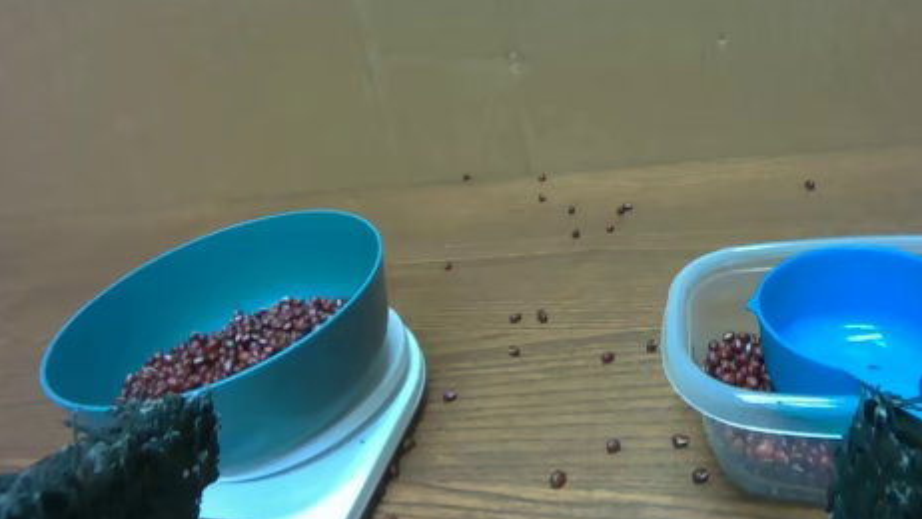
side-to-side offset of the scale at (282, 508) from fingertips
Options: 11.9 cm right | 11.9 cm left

11.9 cm left

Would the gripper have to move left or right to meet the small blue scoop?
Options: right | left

right

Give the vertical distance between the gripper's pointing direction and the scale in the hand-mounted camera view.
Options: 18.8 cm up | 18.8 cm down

18.8 cm down

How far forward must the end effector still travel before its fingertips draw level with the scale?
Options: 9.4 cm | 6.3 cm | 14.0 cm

14.0 cm

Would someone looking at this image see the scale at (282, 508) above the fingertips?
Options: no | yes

no

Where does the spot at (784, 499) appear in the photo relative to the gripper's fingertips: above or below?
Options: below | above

below

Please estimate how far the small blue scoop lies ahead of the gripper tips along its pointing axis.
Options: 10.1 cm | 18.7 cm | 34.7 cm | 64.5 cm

18.7 cm

